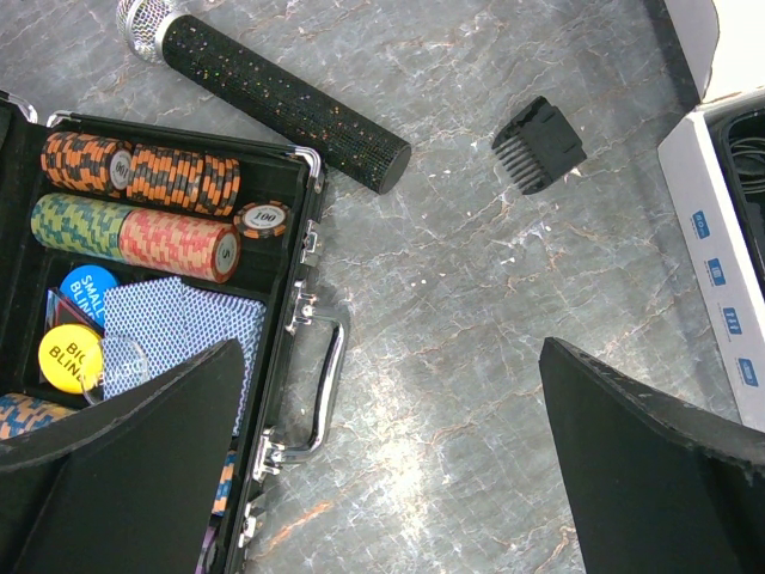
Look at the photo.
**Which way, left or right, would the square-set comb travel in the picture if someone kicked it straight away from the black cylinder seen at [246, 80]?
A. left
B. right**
B. right

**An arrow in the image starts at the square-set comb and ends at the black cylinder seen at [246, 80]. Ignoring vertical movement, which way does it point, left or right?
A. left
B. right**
A. left

